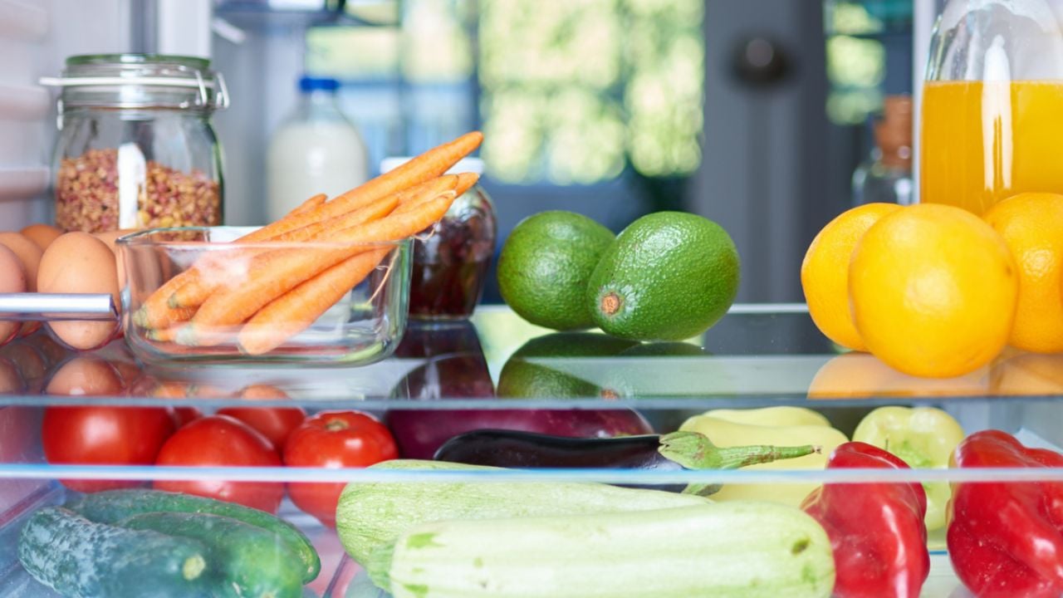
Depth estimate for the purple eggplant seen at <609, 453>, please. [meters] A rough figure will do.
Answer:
0.86 meters
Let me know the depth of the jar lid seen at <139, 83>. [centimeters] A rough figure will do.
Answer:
110 centimeters
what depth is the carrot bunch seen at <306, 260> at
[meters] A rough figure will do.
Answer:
0.85 meters
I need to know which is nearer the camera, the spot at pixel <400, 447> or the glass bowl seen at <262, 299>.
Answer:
the glass bowl seen at <262, 299>
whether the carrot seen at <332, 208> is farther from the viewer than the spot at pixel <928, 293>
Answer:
yes
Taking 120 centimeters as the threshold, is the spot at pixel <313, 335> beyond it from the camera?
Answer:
no
